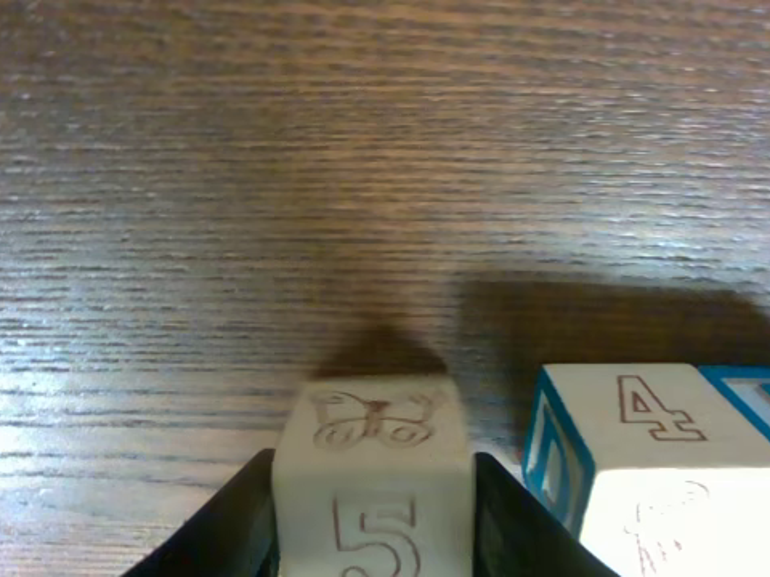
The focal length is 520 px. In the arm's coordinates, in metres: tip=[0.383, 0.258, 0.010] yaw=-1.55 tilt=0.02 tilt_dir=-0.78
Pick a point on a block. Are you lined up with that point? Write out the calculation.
Block: pixel (374, 480)
Spot straight below the gripper: (371, 477)
Error right in the picture ≈ 0.001 m
Error up in the picture ≈ 0.014 m
Picture right, in the arm's axes = (cos(yaw), sin(yaw)) = (cos(-1.55), sin(-1.55)) = (0.021, -1.000)
Picture up, in the arm's axes = (-sin(yaw), cos(yaw)) = (1.000, 0.021)
Move = error right * picture right + error up * picture up = 0.001 * (0.021, -1.000) + 0.014 * (1.000, 0.021) = (0.014, -0.001) m
Goal = tip + move = (0.383, 0.258) + (0.014, -0.001) = (0.397, 0.257) m
Distance to move = sqrt(0.014^2 + (-0.001)^2) = 0.014 m
Lined up (within 0.02 m)? 0.014 < 0.02, so yes
